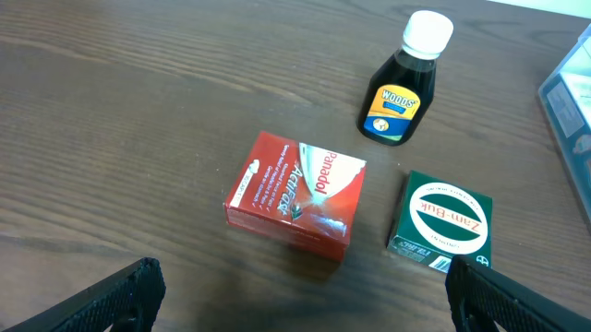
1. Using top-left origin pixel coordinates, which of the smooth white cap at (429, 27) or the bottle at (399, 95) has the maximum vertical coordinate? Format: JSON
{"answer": "the bottle"}
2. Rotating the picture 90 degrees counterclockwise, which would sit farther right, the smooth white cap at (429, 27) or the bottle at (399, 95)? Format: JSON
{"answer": "the bottle"}
